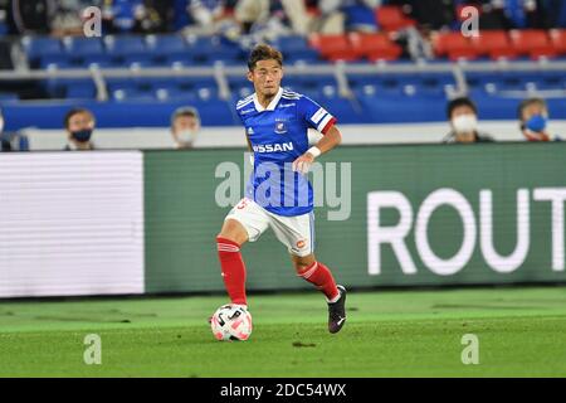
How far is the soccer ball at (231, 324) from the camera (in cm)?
1126.6
